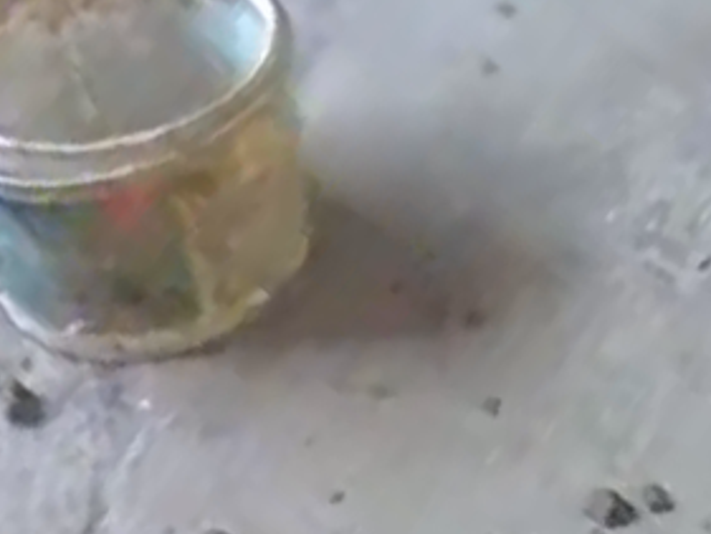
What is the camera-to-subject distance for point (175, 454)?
2.359 feet

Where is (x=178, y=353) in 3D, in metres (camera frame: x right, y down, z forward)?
(-0.089, 0.043, 0.755)

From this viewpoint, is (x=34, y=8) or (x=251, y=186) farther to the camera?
(x=34, y=8)

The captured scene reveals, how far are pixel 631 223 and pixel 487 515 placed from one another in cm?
24.0

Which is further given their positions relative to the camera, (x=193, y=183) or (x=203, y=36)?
(x=203, y=36)

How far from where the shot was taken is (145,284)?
0.746 m

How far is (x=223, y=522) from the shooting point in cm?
68.9

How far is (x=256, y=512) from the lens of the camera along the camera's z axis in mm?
691

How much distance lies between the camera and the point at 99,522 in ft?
2.294

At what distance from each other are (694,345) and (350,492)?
0.191 metres

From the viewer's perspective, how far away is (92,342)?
29.94 inches

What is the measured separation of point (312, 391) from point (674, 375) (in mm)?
183

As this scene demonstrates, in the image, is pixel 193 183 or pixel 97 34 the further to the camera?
pixel 97 34

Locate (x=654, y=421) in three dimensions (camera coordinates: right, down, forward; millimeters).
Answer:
(145, 75, 715)

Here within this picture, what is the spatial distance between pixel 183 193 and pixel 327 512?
16.8 centimetres

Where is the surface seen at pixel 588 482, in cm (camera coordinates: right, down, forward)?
(10.9, 10.1, 68.8)

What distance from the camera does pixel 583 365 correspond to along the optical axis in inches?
29.39

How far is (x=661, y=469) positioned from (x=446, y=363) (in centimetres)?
13.3

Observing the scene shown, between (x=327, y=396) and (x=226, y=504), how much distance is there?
3.40 inches

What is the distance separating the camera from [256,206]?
2.457ft

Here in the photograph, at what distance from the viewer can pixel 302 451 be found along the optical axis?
723 mm
